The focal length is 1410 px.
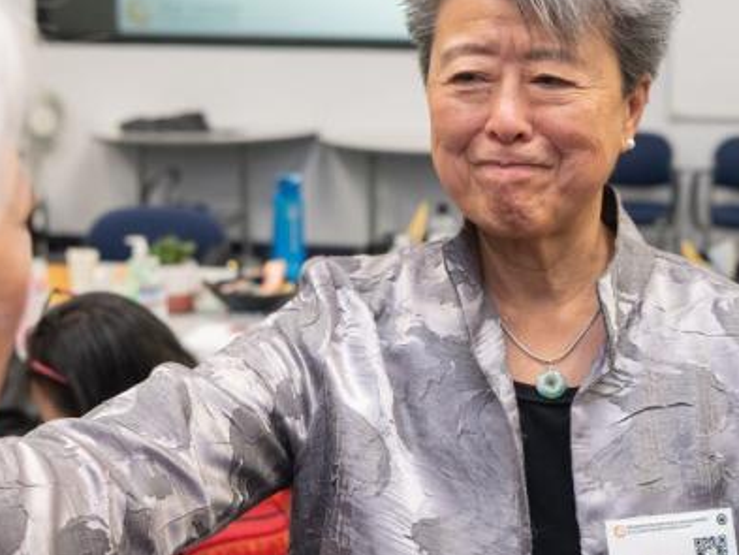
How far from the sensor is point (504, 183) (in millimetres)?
1689

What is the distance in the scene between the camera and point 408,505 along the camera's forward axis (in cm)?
158

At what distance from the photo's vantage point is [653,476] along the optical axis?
161 centimetres

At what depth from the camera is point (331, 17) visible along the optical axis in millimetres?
9465

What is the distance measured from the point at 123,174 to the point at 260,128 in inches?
41.7

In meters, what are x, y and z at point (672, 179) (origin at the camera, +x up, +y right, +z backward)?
(0.64, 1.96, -9.01)

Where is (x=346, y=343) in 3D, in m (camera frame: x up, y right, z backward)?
(-0.08, -0.02, -1.64)

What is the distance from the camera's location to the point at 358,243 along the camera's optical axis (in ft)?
32.2

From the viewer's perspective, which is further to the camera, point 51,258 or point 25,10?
point 51,258

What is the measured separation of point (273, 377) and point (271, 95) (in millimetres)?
8240

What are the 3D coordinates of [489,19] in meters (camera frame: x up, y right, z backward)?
(0.31, 0.14, -1.69)

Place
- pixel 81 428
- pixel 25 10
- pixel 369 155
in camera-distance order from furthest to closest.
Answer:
pixel 369 155 → pixel 81 428 → pixel 25 10

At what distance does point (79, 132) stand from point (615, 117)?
340 inches

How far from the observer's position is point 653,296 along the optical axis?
1712 millimetres

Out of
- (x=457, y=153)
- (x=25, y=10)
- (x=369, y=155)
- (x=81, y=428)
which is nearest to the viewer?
(x=25, y=10)

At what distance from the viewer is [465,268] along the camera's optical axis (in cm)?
173

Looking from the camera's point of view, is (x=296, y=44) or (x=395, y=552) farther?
(x=296, y=44)

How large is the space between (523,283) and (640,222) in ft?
23.6

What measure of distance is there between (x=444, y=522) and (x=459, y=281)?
300 mm

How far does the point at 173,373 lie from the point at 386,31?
316 inches

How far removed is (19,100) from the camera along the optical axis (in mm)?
938

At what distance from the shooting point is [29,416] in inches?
140

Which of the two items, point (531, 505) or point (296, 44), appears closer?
point (531, 505)
